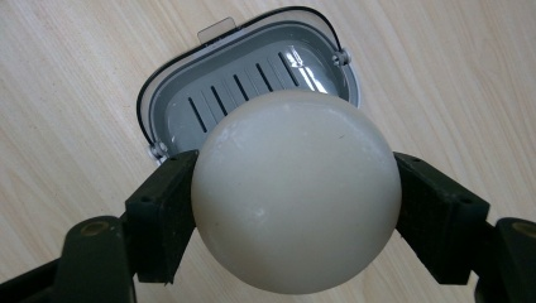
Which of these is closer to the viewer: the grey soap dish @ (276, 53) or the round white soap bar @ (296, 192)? The round white soap bar
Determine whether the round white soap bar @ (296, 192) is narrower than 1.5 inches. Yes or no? No
